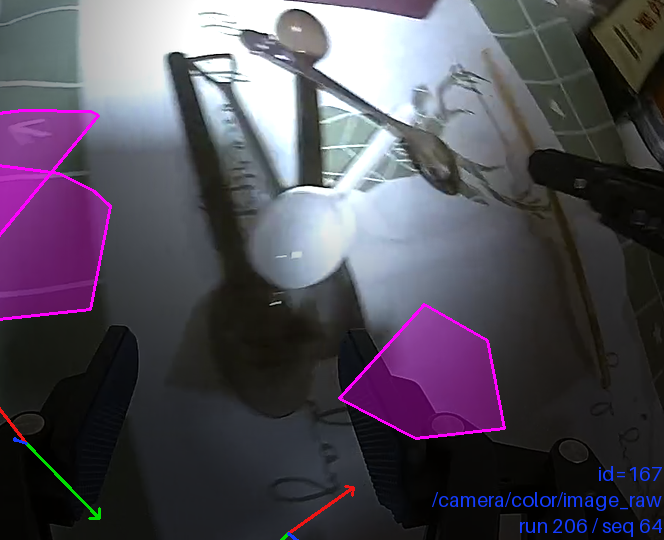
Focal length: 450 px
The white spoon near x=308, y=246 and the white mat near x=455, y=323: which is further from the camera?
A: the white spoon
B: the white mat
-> B
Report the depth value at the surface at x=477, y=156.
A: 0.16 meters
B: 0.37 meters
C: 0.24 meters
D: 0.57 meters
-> C
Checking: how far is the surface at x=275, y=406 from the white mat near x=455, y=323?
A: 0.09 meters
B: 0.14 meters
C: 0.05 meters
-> A
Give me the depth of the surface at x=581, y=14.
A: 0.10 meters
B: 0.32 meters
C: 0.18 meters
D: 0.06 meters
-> B
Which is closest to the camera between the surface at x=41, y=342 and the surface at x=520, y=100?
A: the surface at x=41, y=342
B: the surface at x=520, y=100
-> A
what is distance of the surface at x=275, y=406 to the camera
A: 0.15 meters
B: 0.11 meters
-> A
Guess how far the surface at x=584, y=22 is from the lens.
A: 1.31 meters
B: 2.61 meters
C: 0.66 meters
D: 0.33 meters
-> D
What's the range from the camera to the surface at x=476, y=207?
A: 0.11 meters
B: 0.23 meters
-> B
